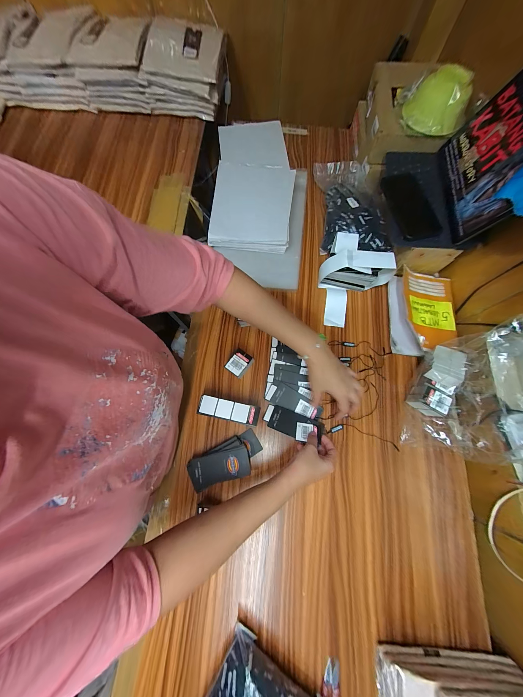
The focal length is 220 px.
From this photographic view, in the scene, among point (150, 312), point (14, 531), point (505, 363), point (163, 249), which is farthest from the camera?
point (505, 363)

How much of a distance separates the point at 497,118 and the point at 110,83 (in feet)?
3.32

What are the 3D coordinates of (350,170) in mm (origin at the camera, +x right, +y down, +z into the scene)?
(248, -495, 626)

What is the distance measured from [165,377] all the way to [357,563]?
1.555ft

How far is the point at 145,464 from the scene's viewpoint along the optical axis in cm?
26.3

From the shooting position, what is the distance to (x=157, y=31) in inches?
26.81

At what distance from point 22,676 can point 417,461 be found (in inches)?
22.17

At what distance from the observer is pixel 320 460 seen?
0.38m

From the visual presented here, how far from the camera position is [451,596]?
0.39 m

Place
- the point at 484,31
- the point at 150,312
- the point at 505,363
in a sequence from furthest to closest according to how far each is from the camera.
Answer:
the point at 484,31 > the point at 505,363 > the point at 150,312

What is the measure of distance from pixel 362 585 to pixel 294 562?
12.1 cm

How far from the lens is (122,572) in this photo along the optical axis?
23.8 centimetres

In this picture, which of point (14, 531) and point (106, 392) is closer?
point (14, 531)

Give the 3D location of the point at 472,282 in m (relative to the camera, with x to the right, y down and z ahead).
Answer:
(0.491, -0.153, 0.524)

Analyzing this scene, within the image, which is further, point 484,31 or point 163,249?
point 484,31

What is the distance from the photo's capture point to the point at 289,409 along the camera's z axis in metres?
0.48

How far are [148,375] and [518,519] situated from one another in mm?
617

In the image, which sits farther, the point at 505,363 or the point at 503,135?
the point at 503,135

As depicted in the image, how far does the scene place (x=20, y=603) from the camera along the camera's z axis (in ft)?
0.49

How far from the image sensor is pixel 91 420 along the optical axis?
198 mm

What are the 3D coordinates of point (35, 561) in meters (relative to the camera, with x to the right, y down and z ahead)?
(-0.159, 0.150, 0.158)

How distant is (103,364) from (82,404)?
3.7 centimetres

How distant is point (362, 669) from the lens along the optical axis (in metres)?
0.37
